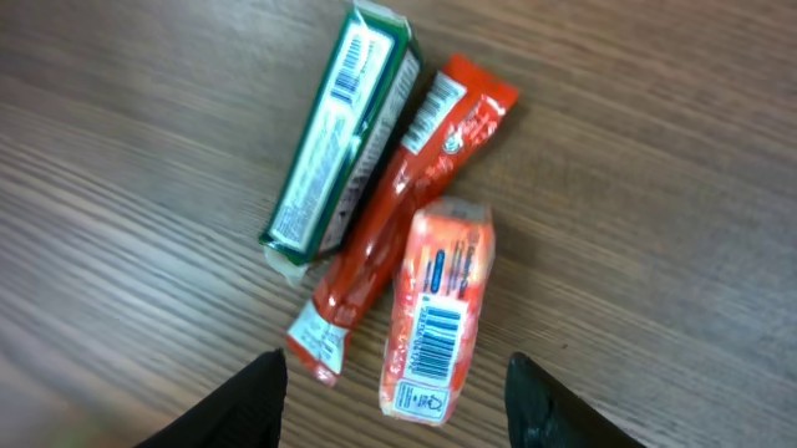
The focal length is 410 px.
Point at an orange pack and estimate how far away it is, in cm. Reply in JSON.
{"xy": [435, 310], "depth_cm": 13.3}
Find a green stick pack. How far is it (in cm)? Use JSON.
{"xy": [343, 137], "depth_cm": 14.6}
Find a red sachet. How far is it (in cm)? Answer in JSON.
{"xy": [399, 213], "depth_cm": 16.9}
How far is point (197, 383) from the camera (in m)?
0.222
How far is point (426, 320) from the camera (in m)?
0.134
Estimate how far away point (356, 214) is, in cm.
18.0
